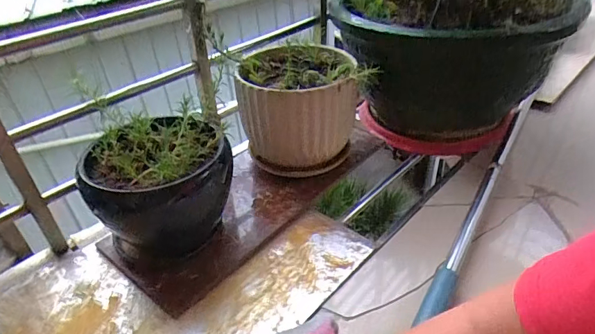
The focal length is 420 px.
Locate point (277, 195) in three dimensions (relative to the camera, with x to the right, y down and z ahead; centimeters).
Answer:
(-3.5, 4.7, 70.8)

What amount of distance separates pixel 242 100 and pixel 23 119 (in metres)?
0.300

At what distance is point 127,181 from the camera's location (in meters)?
0.524

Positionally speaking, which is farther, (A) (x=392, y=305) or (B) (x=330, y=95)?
(B) (x=330, y=95)

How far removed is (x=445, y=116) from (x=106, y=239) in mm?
617

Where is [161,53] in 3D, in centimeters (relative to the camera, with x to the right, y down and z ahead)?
(-20.0, -16.8, 61.9)

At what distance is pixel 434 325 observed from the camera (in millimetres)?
315

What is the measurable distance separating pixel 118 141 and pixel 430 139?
1.892 feet

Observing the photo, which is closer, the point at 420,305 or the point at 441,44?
the point at 420,305

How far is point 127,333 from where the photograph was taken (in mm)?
521

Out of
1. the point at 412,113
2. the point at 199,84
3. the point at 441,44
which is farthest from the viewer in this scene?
the point at 412,113

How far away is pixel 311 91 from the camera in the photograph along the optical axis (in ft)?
2.080

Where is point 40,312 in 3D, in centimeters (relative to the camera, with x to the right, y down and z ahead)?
(-33.8, 19.1, 55.1)

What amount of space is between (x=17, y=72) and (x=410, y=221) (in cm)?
59.1

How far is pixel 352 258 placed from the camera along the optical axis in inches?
24.00

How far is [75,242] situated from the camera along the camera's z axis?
25.54 inches

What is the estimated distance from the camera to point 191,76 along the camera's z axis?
0.671 meters

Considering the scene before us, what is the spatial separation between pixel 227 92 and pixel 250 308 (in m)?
0.380

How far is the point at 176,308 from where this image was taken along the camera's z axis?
1.812 ft

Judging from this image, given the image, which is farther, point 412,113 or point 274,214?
point 412,113

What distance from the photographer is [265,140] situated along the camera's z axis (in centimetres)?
72.5

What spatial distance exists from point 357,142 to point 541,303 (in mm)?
588

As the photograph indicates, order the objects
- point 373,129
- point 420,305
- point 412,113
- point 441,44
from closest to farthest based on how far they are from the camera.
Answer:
point 420,305, point 441,44, point 412,113, point 373,129
